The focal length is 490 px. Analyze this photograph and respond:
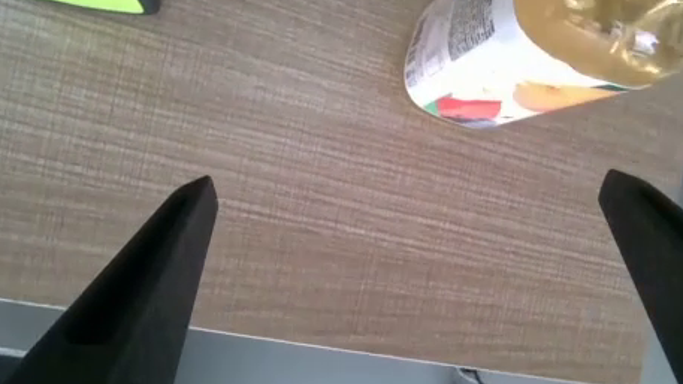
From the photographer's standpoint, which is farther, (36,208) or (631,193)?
(36,208)

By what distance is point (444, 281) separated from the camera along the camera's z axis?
263 mm

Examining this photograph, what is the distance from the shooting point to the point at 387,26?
26.2 centimetres

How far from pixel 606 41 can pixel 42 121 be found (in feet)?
0.746

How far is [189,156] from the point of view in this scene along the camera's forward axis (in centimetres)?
23.5

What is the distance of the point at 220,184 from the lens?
237 mm

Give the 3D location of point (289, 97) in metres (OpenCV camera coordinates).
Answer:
(-0.026, -0.047, 0.247)

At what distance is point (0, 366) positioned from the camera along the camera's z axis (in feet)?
2.126

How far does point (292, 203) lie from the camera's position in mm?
244

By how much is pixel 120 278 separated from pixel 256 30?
0.185 metres

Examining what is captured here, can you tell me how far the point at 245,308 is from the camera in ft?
0.775

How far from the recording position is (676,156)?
0.983 feet

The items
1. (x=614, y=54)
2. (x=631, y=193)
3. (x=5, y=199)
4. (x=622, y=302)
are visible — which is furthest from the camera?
(x=622, y=302)

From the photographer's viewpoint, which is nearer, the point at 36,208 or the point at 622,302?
the point at 36,208

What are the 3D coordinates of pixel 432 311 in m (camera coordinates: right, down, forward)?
(0.050, 0.066, 0.260)

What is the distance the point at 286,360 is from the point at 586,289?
805mm

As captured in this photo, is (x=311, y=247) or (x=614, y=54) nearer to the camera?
(x=614, y=54)

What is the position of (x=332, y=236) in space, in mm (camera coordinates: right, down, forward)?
(-4, 23, 248)

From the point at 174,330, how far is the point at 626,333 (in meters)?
0.295

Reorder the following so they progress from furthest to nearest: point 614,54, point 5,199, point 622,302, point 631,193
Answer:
point 622,302
point 5,199
point 614,54
point 631,193

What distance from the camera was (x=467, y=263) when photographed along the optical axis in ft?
0.876

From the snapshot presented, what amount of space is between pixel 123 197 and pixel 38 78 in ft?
0.210

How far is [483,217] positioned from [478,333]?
0.066m
